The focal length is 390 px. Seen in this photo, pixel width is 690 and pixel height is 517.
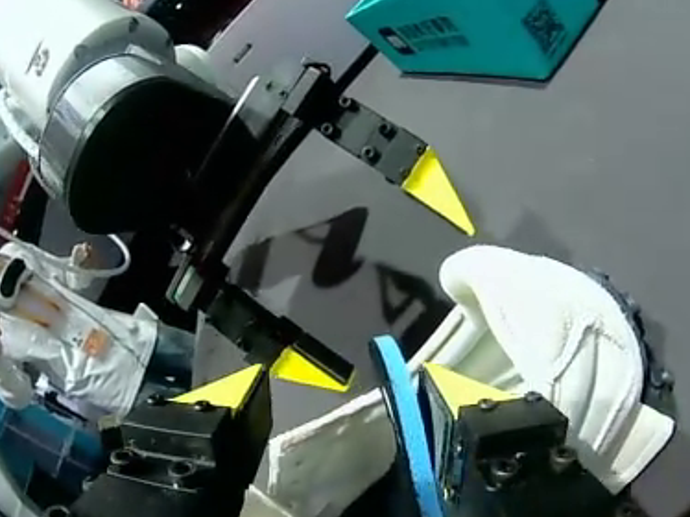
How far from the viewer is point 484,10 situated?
27.6 centimetres

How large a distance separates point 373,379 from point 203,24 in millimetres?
2654

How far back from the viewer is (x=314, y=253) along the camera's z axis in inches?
19.85

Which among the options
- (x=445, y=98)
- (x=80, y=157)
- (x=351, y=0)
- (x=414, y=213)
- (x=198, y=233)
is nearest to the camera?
(x=80, y=157)

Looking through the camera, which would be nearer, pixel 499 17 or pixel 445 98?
pixel 499 17

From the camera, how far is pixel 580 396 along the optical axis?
0.307ft

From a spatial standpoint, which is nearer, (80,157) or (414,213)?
(80,157)

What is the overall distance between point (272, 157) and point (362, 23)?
0.459m

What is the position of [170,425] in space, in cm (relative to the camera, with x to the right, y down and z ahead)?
(-3.9, 3.9, 7.7)

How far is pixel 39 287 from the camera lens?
3.440 ft

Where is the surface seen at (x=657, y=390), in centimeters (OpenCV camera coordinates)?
(12.6, 5.6, 11.5)

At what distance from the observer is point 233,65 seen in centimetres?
214.7

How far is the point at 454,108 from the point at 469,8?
0.463 ft

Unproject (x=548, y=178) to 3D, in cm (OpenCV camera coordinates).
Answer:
(15.1, -5.7, 25.7)

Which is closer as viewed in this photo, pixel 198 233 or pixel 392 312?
pixel 198 233

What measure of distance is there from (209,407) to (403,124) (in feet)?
1.587

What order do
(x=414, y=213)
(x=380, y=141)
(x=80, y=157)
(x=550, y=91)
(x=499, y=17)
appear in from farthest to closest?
(x=414, y=213) > (x=550, y=91) > (x=499, y=17) > (x=380, y=141) > (x=80, y=157)

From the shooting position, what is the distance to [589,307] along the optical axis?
0.327 ft

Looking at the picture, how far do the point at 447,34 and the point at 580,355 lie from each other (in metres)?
0.388

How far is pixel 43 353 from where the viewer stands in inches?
39.49

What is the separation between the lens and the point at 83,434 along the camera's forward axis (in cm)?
170.0

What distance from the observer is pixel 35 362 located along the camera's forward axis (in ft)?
3.262

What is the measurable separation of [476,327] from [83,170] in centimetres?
15.2
